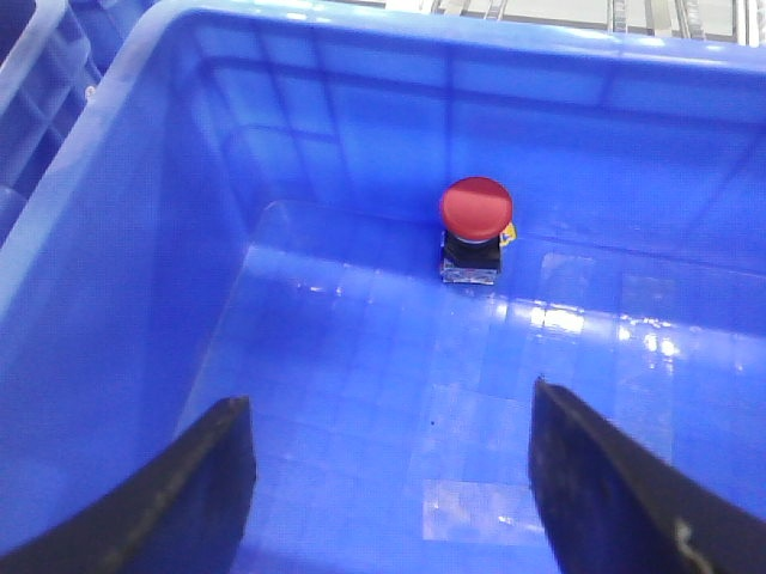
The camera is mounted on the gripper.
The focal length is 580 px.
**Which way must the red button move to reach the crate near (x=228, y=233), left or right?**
left

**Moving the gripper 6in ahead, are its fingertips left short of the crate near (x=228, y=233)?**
yes

